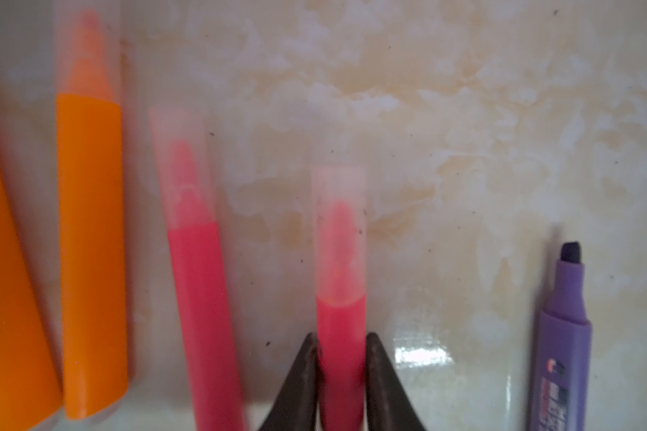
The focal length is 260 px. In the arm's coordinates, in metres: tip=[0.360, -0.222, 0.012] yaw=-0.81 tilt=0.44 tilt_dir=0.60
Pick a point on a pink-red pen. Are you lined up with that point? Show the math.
Pink-red pen: pixel (340, 330)
Going straight down, the gripper lands at: (338, 350)
Gap right in the picture ≈ 0.000 m
Gap up in the picture ≈ 0.011 m
Picture right, in the arm's axes = (cos(yaw), sin(yaw)) = (cos(-0.81), sin(-0.81)) = (0.689, -0.724)
Picture up, in the arm's axes = (-sin(yaw), cos(yaw)) = (0.724, 0.689)
Move = gap right × picture right + gap up × picture up = 0.000 × (0.689, -0.724) + 0.011 × (0.724, 0.689) = (0.008, 0.008) m
New position = tip + move = (0.360, -0.222) + (0.008, 0.008) = (0.368, -0.214) m
Length of the move = √(0.008² + 0.008²) = 0.011 m
Lined up (within 0.02 m)? 0.011 < 0.02, so yes
